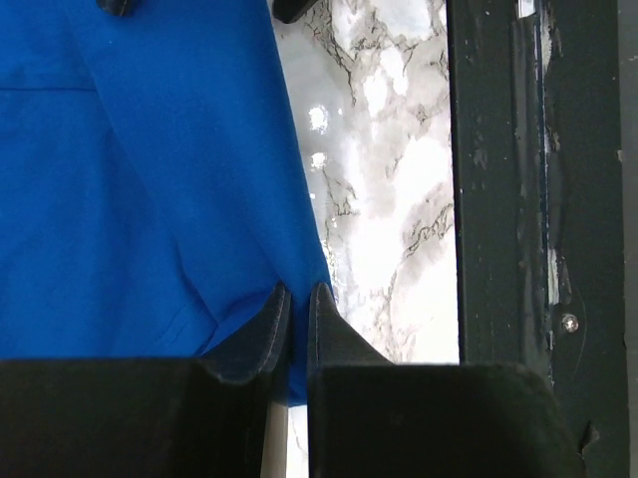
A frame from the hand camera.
The surface at (410, 24) or the surface at (189, 227), which one's closer?
The surface at (189, 227)

The surface at (46, 431) or the surface at (575, 334), which one's closer?
The surface at (46, 431)

The surface at (481, 359) or the surface at (70, 133), which one's closer?
The surface at (70, 133)

How far are the surface at (189, 227) and the surface at (410, 24) from each other, in centimetres?
17.1 cm

In this image, is the surface at (550, 62) over 40 cm away from the camera?
No

Measure the surface at (575, 334) to the surface at (46, 431), straight line. Give it in centimetres.
29.8 cm

